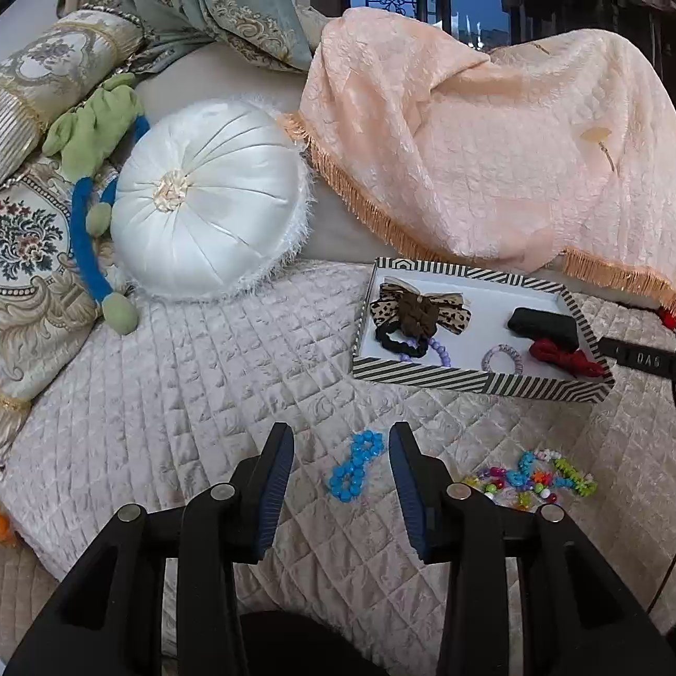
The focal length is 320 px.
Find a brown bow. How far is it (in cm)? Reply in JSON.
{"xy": [418, 311], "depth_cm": 39.0}
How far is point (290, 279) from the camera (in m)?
0.530
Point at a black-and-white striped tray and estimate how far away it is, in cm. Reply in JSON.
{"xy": [592, 390], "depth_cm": 29.3}
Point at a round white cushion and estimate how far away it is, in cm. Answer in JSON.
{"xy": [210, 207], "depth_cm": 41.8}
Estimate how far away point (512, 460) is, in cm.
27.1
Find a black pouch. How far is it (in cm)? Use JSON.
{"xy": [534, 325], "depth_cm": 38.1}
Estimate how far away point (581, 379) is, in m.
0.329
